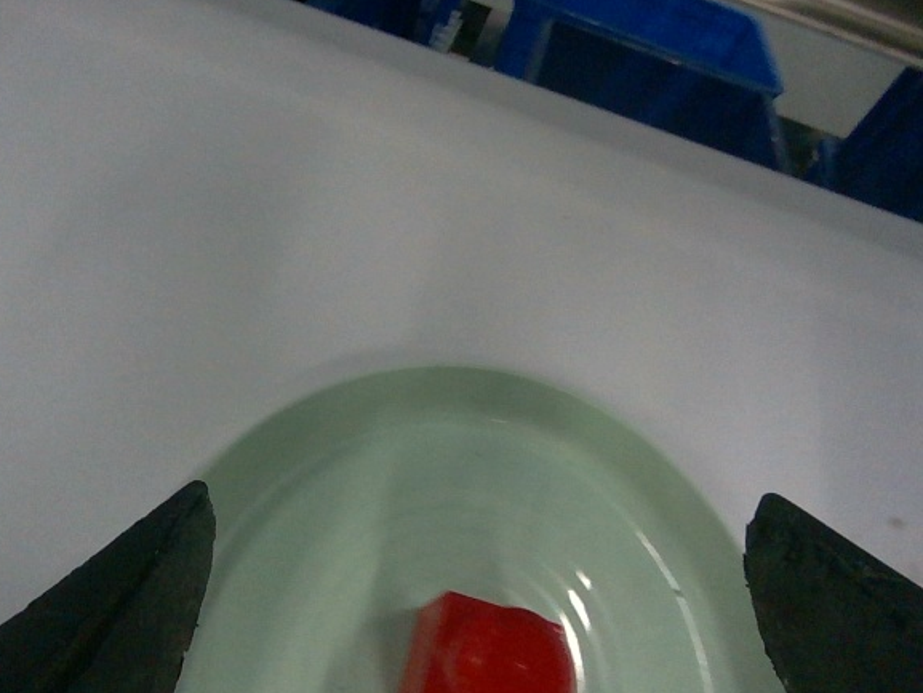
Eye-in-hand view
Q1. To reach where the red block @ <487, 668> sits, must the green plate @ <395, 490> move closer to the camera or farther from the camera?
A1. Closer

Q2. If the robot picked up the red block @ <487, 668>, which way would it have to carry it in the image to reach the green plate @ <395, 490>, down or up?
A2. Up

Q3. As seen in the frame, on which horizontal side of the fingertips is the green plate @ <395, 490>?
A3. Left

